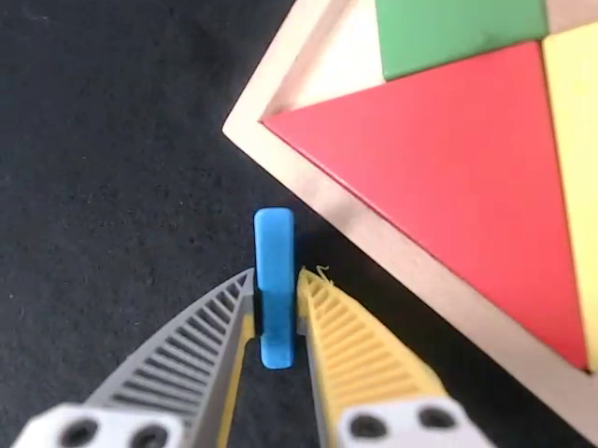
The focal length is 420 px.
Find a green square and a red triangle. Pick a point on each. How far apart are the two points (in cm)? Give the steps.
Green square: at (424, 35), depth ≈ 11.1 cm
Red triangle: at (445, 148), depth ≈ 10.7 cm
Difference across the image ≈ 3.1 cm
Depth difference = 11.1 - 10.7 = 0.4 cm
Straight-line distance = √(difference across the image² + depth difference²) = √(3.1² + 0.4²) = 3.1 cm
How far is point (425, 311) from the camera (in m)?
0.113
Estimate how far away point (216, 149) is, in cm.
14.8
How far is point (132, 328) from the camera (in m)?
0.164
